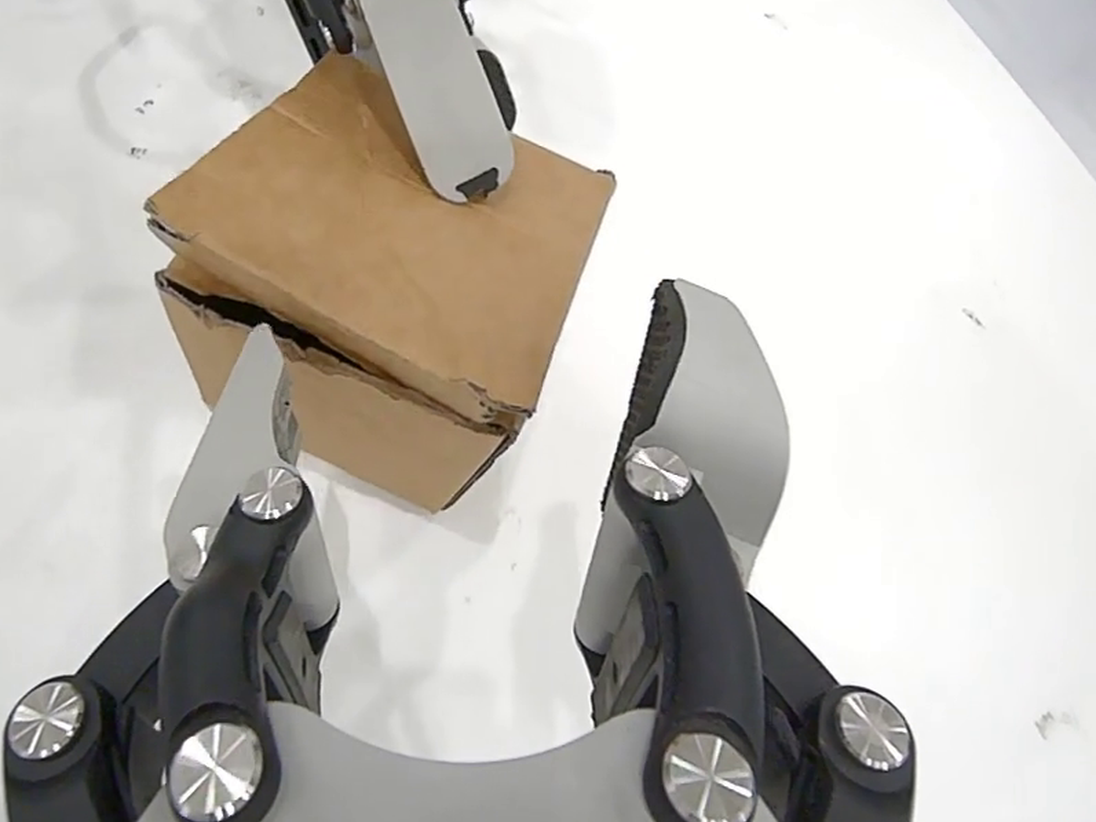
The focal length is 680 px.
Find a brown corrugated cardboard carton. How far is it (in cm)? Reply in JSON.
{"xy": [415, 314], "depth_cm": 14.5}
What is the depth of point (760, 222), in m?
0.29
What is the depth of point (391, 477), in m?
0.19
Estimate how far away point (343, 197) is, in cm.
15.6
